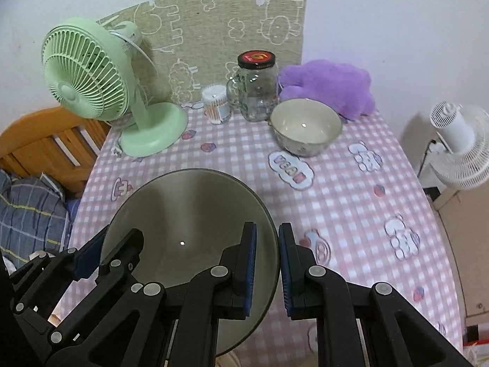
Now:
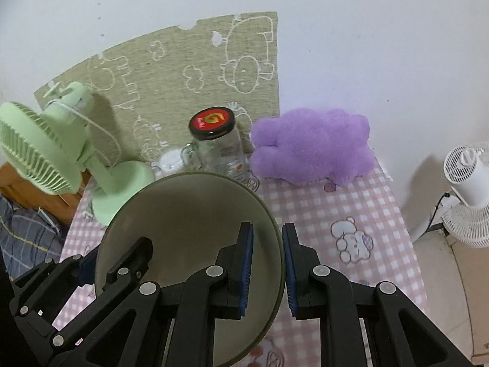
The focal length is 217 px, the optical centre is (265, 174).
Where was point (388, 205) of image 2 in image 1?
[388, 136]
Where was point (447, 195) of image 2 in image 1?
[434, 141]
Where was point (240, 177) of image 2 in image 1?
[275, 105]
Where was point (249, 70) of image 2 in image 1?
[281, 27]
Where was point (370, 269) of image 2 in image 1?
[382, 177]
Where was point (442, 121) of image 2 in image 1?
[427, 84]
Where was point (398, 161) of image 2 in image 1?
[391, 114]
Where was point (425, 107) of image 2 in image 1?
[413, 70]
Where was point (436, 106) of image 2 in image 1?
[422, 70]
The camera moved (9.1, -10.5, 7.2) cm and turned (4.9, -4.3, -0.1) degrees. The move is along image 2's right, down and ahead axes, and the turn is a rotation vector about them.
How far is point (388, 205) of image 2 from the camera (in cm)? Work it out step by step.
Match in image 1: (388, 136)
Lens distortion: too large to triangulate
Estimated depth ~ 34.5 cm
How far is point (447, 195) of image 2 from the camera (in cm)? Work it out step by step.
Match in image 1: (434, 141)
Lens distortion: too large to triangulate
Estimated depth ~ 38.6 cm
